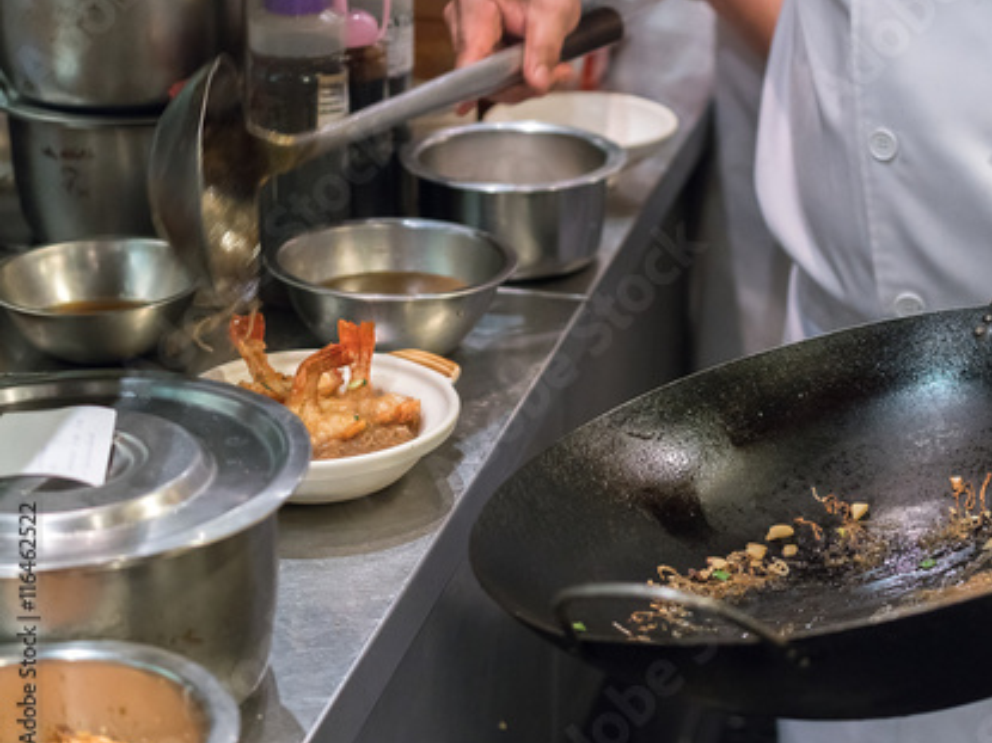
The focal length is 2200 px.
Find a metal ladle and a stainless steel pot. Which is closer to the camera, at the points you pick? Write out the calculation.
Metal ladle: at (240, 158), depth ≈ 138.9 cm
Stainless steel pot: at (519, 187), depth ≈ 159.6 cm
Depths: 138.9 < 159.6
Closer to the camera: metal ladle
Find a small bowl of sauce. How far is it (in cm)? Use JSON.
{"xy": [395, 278], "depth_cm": 153.6}
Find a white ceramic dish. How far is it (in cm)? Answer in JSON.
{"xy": [374, 462], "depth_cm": 126.1}
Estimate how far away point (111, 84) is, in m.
1.440
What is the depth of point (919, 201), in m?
1.467
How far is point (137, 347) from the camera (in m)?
1.377
